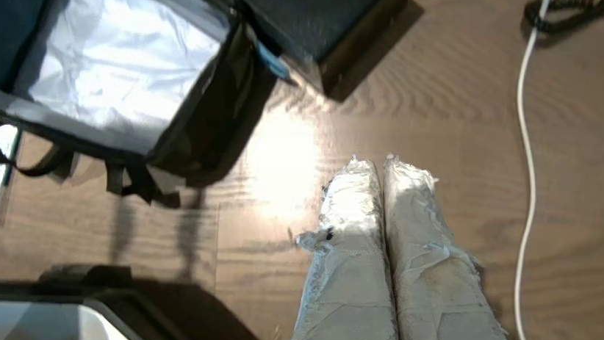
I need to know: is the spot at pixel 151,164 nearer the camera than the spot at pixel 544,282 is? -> yes
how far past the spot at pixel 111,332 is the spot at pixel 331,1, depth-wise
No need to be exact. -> 8 cm
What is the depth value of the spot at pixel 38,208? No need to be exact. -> 68 cm
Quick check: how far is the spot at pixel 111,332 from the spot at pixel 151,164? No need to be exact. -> 17 cm
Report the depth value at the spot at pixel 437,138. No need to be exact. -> 64 cm
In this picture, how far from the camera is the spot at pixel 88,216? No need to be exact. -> 68 cm
